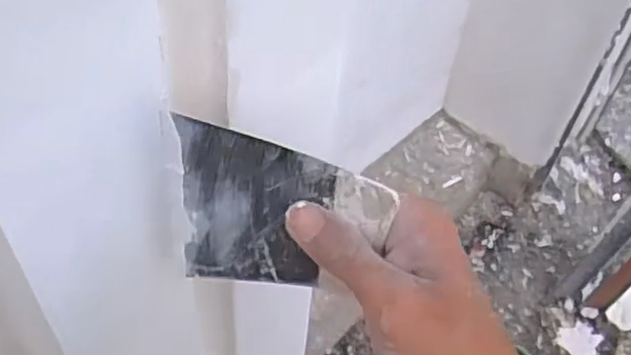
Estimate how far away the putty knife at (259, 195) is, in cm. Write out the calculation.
Edge pixels: (175, 129), (398, 197)
Real size parallel to the image plane ≈ 10.5 cm
Apparent size = √((398 - 175)² + (197 - 129)²) = 233 px
Focal length ≈ 650 px
Depth = focal length × real size / apparent size = 650 × 10.5 / 233 = 29.3 cm
